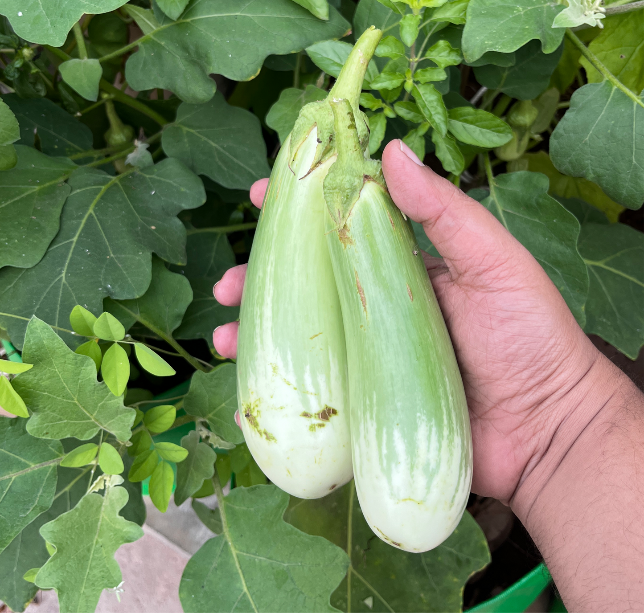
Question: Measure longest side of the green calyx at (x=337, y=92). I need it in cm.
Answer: It comes to about 6.1 centimetres.

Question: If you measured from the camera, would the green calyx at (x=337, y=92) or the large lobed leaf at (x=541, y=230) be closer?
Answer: The green calyx is closest.

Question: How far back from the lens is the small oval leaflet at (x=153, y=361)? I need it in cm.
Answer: Approximately 31.6 centimetres.

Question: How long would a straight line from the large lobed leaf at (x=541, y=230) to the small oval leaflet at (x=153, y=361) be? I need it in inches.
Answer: Straight line: 7.9 inches.

